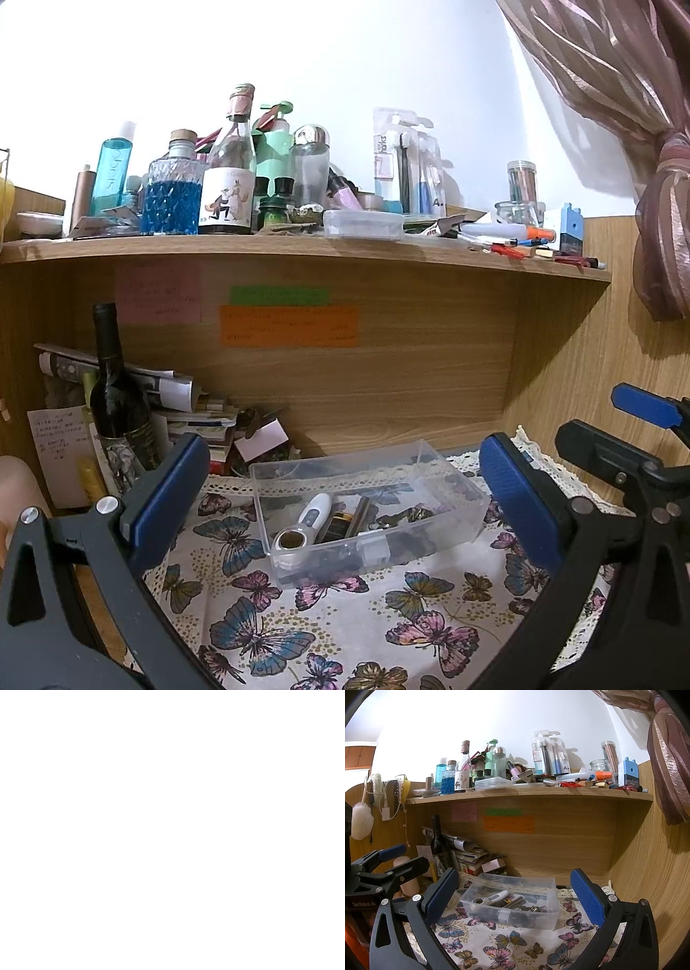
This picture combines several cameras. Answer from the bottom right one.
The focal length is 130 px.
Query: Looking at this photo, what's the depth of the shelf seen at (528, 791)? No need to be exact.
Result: ~25 centimeters.
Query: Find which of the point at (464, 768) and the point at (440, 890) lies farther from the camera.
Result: The point at (464, 768).
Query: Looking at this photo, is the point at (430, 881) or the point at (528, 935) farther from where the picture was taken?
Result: The point at (430, 881).
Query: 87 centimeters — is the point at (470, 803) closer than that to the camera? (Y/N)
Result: Y.
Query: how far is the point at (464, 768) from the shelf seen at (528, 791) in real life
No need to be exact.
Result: ~21 centimeters.
